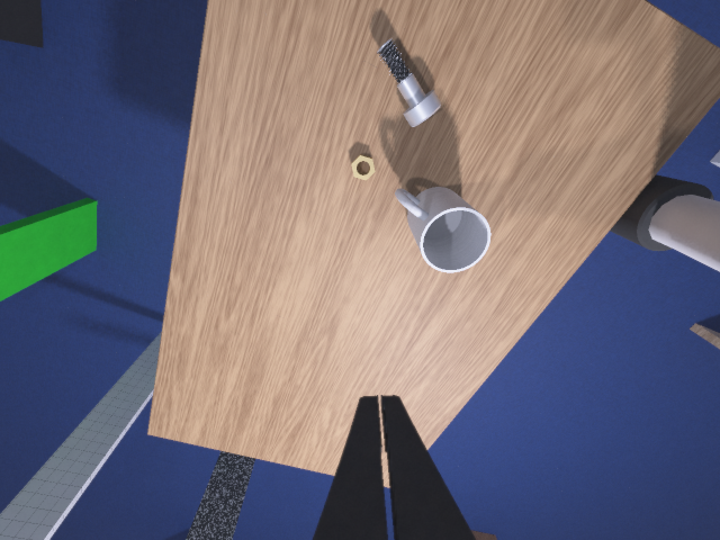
Query: What's the distance from my viewpoint to the nut located at [360, 174]?
Result: Somewhere near 36.5 cm.
Query: Depth of the bolt located at [410, 87] from the viewer?
Result: Around 31.1 cm.
Query: How far away from the viewer does the mug located at [449, 232] sit?
Result: Somewhere near 41.0 cm.
